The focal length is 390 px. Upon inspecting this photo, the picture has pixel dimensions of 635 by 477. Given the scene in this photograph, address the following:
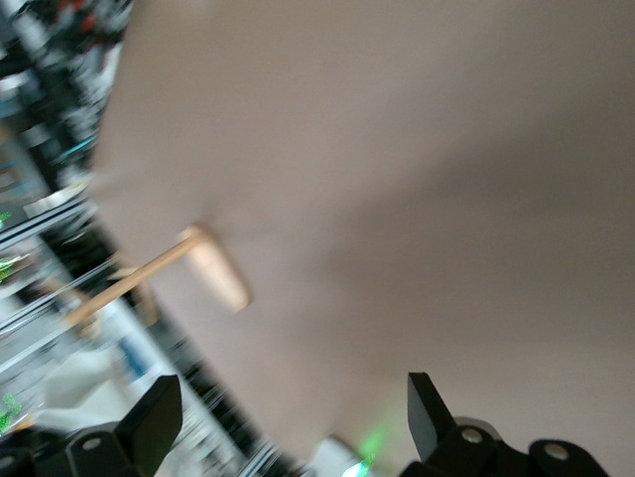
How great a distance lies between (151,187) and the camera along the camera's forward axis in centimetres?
87.9

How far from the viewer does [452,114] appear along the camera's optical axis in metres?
0.323

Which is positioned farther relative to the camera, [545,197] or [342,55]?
[342,55]

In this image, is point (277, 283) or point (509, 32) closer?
point (509, 32)

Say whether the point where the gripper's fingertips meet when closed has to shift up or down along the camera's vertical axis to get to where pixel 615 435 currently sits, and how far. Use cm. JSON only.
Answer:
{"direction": "down", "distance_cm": 14.1}

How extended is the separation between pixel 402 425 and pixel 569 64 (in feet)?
2.091

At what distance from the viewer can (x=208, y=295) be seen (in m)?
1.014

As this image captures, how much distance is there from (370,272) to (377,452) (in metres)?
0.546

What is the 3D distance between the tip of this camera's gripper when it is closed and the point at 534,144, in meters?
0.256

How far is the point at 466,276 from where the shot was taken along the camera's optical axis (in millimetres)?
408

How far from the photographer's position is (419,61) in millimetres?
317

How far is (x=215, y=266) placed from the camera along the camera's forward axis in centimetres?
84.8

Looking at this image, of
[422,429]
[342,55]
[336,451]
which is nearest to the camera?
[422,429]

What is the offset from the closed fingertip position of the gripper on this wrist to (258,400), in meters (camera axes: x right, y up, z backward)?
(-0.199, -0.487, -1.138)

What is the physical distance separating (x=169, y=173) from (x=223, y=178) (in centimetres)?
20.0

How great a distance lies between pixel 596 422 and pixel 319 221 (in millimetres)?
383

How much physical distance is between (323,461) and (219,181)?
2.486ft

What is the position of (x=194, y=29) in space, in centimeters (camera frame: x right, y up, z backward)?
(-15.7, 26.4, -47.7)

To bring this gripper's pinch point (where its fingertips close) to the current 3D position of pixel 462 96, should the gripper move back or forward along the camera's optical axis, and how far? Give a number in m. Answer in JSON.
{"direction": "forward", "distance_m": 0.146}

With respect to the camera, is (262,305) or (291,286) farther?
(262,305)

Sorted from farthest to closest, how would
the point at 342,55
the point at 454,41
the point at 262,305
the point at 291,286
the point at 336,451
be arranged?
the point at 336,451 → the point at 262,305 → the point at 291,286 → the point at 342,55 → the point at 454,41

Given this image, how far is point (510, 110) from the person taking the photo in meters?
0.292

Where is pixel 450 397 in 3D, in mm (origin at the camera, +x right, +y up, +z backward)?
(188, -226, -547)

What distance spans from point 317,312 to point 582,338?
0.407m

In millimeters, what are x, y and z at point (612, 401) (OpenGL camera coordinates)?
(285, -158, -371)

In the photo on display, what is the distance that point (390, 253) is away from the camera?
46.7 centimetres

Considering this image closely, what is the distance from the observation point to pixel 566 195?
0.298m
